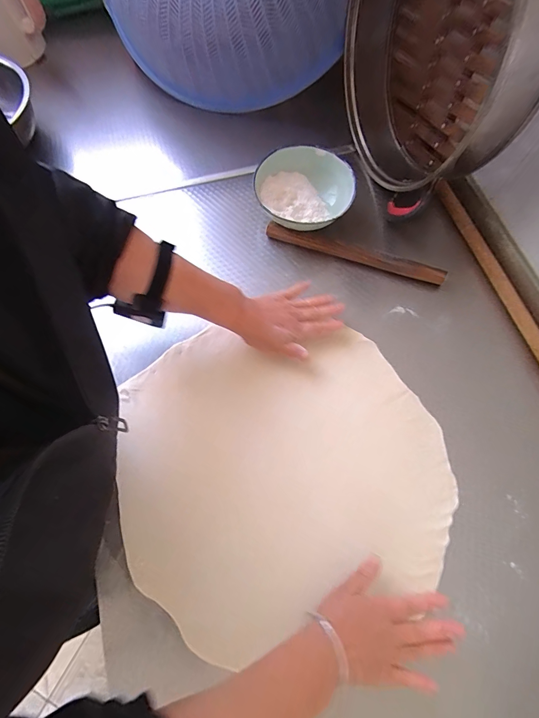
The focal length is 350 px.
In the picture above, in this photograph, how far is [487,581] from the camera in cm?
42.2

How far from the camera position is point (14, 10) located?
25.76 inches

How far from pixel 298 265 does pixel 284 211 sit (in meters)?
0.09

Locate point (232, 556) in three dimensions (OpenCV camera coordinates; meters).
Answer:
(-0.047, 0.254, 0.449)

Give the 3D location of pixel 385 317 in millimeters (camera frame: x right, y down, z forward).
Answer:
(178, -63, 536)

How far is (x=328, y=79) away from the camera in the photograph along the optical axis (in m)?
0.65

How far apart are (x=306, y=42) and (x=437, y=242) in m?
0.39

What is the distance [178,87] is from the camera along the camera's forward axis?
2.144 ft

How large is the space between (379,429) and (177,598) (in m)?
0.33

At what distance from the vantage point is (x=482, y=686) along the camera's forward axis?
0.48 meters

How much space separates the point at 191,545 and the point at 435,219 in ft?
2.00

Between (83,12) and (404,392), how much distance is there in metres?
1.04

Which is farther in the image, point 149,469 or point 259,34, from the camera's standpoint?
point 259,34

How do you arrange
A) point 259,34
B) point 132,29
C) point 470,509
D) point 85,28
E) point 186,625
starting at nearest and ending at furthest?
1. point 186,625
2. point 470,509
3. point 259,34
4. point 132,29
5. point 85,28

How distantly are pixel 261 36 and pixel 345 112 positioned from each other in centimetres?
18.7

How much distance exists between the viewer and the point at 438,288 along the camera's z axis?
1.784 ft

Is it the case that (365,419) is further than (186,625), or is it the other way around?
(365,419)

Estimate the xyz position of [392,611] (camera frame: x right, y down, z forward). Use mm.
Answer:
(129, 265, 367)

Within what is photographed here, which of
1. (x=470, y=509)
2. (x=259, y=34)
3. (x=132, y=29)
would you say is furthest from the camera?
(x=132, y=29)

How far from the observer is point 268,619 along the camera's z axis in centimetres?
40.9

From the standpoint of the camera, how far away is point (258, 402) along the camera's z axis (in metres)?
0.51

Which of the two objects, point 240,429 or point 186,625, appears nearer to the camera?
point 186,625

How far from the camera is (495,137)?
421mm
